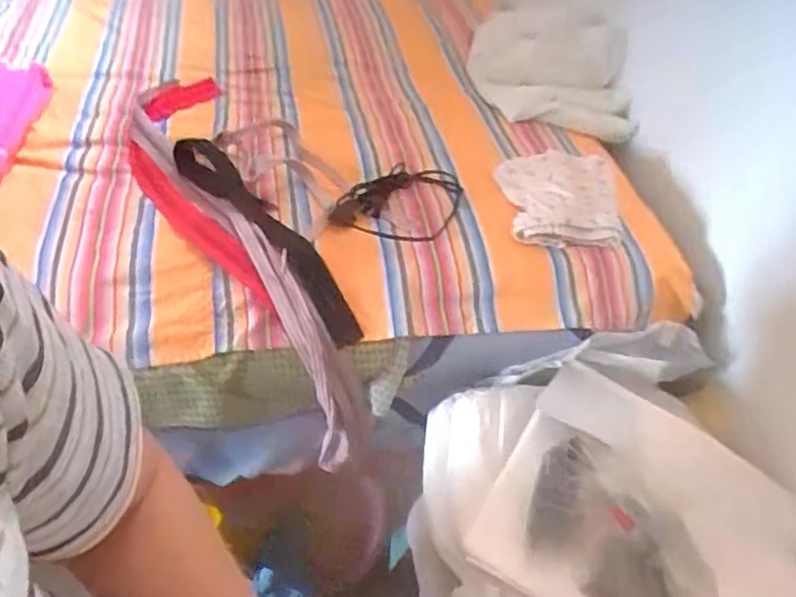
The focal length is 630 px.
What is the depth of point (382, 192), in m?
0.716
